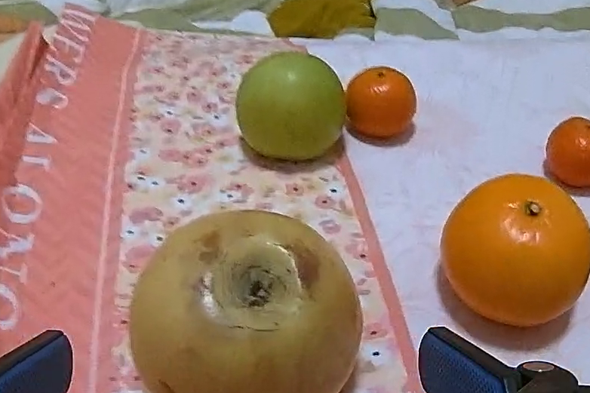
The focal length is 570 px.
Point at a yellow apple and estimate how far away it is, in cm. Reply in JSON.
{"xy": [243, 316], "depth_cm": 14.3}
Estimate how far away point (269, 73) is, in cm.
25.5
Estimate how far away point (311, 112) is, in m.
0.254
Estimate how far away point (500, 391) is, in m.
0.100
